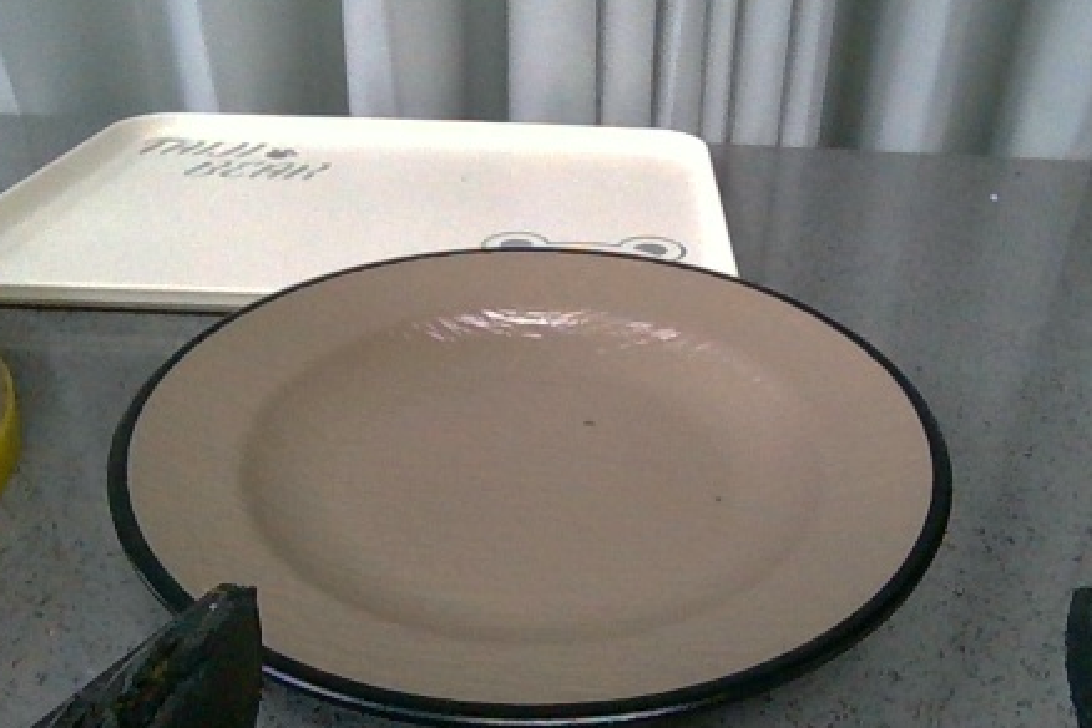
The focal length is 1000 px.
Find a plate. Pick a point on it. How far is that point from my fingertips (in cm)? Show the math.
Where the fingertips would meet: pixel (640, 616), depth ≈ 10.0 cm
Plate: pixel (519, 487), depth ≈ 30.0 cm
Forward = object depth - fingertip depth = 30.0 - 10.0 = 20.0 cm
Right of the fingertips ≈ -2.1 cm
Down from the fingertips ≈ 0.6 cm
Straight-line distance = √(forward² + right² + down²) = √(20.0² + (-2.1)² + 0.6²) = 20.1 cm
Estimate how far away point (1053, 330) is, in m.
0.441
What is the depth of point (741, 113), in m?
0.671
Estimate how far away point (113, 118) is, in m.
0.728
